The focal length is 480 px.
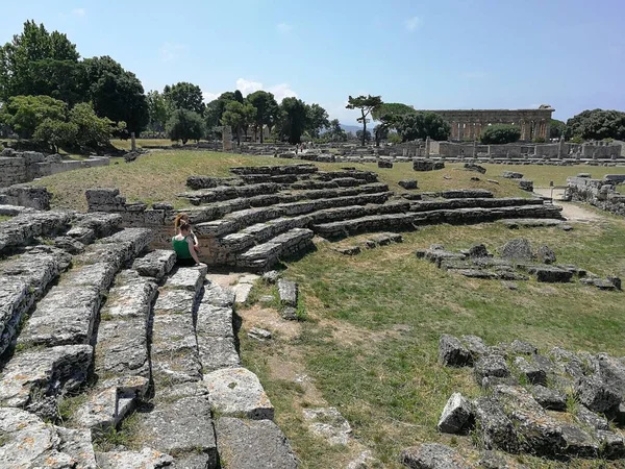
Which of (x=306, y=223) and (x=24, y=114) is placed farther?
(x=24, y=114)

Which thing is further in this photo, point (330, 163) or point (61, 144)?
point (61, 144)

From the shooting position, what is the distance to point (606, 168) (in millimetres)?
44844

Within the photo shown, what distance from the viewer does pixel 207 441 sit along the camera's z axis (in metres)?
4.23

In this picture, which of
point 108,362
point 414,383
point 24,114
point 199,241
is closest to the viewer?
point 108,362

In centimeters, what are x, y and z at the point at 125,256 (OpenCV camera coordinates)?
(-350, 42, 898)

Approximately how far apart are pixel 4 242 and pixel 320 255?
8.23m

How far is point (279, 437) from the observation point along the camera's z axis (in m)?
4.73

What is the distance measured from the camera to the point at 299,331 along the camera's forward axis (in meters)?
8.56

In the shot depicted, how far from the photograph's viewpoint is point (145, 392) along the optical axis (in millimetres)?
4895

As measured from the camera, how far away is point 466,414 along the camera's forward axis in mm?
5801

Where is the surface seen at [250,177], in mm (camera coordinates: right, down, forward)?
(-2348, -2150, 18188)

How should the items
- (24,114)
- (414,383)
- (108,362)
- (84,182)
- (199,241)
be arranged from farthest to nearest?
(24,114) > (84,182) > (199,241) > (414,383) > (108,362)

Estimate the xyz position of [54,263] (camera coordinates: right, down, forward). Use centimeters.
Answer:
(-389, 43, 725)

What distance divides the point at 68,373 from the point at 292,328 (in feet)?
14.5

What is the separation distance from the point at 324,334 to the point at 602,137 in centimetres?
7583

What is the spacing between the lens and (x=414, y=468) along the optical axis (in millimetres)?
5012

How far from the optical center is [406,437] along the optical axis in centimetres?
570

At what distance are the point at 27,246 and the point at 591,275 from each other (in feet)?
43.6

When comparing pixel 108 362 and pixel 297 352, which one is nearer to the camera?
pixel 108 362

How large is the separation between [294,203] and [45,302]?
10685 millimetres

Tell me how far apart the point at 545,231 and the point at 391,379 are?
14293mm

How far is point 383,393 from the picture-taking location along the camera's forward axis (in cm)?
668
